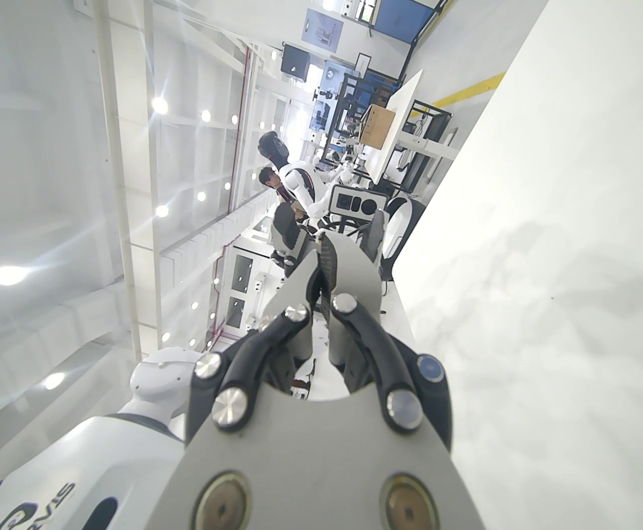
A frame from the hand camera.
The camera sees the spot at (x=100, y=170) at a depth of 290.6 centimeters.
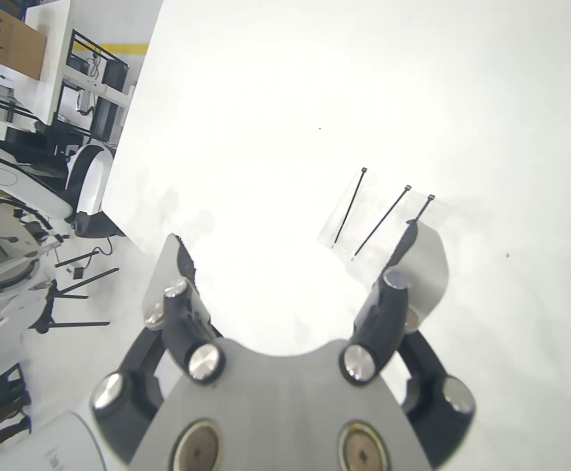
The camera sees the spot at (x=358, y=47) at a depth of 25.8 centimeters.
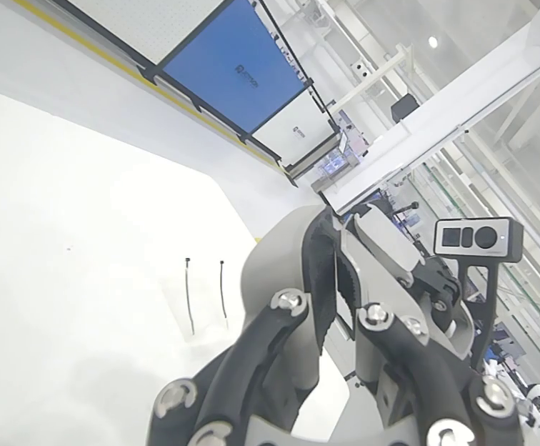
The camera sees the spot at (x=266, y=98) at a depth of 294.8 centimeters.
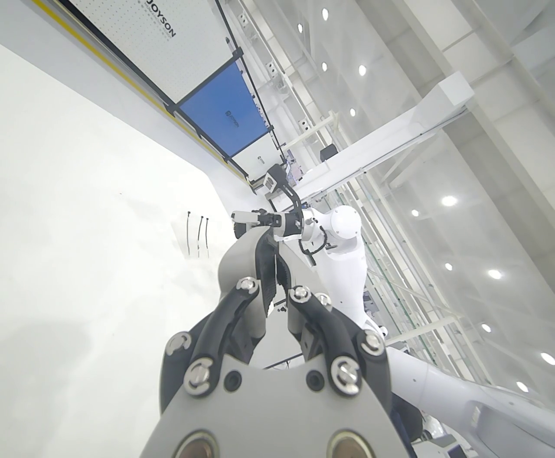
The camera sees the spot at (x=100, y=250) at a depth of 26.7 centimeters.
